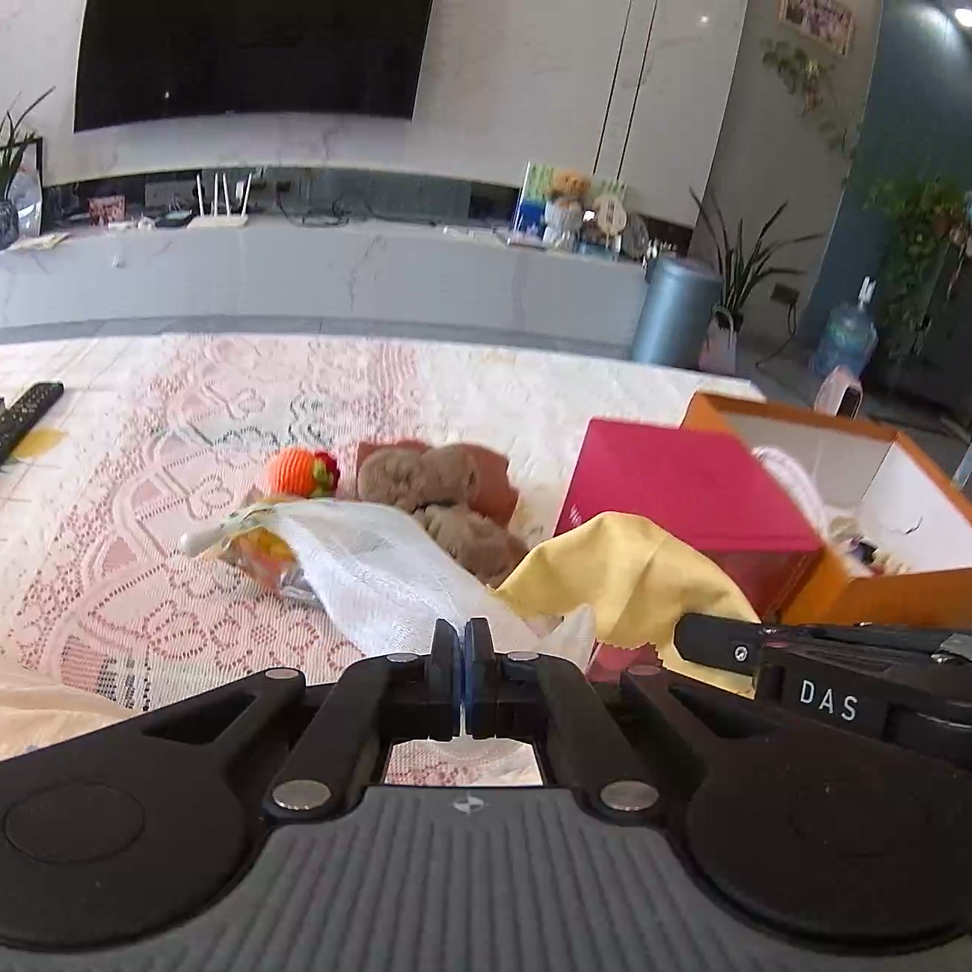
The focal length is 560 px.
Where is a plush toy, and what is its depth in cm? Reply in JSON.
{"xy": [305, 474], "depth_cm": 38.0}
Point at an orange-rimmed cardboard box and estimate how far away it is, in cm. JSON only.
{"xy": [866, 467], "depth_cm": 48.3}
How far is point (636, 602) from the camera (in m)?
0.198
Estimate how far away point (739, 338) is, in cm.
224.5
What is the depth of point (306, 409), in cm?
50.4
